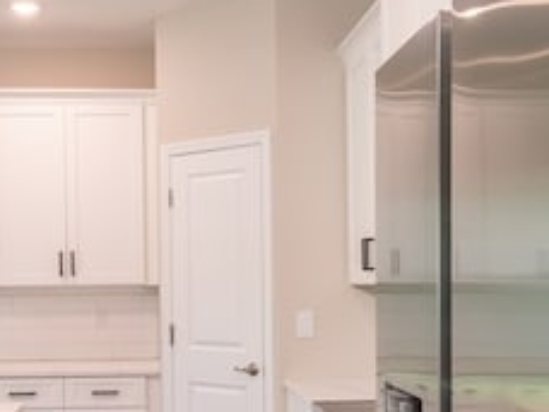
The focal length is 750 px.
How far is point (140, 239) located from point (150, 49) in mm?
1286

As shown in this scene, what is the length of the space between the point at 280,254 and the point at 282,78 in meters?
0.89

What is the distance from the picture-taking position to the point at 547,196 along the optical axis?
101 cm

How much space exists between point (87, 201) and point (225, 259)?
1020mm

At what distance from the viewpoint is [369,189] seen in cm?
356

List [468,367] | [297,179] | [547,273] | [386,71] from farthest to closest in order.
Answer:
[297,179] > [386,71] > [468,367] > [547,273]

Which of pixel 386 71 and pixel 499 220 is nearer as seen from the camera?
pixel 499 220

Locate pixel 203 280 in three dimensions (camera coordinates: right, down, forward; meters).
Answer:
(-0.39, 0.41, 4.01)

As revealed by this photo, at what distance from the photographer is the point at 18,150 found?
438 centimetres

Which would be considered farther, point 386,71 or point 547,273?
point 386,71

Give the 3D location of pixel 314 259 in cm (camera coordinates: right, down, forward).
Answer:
(18, 28, 385)

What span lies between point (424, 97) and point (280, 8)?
2.64 meters

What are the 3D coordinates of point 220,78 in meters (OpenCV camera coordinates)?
(-0.31, -0.68, 4.11)

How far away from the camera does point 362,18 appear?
12.5 ft

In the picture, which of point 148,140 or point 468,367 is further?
point 148,140

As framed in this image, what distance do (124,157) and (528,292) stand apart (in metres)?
3.65

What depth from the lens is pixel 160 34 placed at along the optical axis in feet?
14.2

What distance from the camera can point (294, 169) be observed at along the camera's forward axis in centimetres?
388

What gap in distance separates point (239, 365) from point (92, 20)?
2146 millimetres

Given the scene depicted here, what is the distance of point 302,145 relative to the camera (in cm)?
391

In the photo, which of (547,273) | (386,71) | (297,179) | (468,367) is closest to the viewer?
(547,273)

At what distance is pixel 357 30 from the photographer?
3.60 metres

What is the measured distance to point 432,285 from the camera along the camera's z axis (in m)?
1.36
